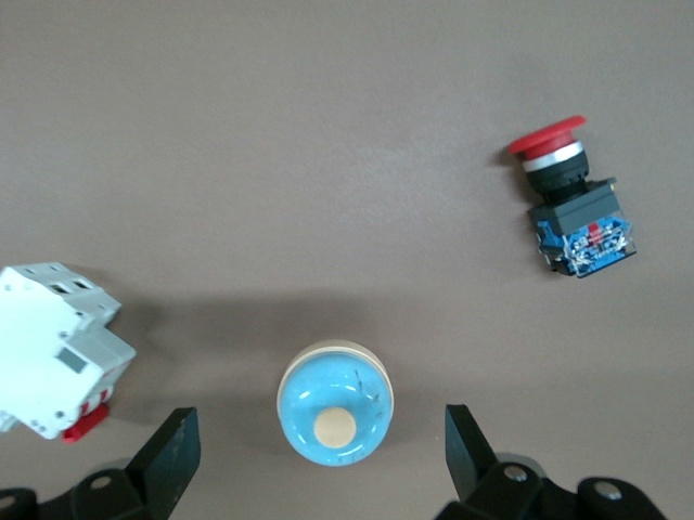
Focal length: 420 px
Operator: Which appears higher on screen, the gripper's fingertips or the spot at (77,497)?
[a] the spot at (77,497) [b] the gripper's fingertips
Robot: b
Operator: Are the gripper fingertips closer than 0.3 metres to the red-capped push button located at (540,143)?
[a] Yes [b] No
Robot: a
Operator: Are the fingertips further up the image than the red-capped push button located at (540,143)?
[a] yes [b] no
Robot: b
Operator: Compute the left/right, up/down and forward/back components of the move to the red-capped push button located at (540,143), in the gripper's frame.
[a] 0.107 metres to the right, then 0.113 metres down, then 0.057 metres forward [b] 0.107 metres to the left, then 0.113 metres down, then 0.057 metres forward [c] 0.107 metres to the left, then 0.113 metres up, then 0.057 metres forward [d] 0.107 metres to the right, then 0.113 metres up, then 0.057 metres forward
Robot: d
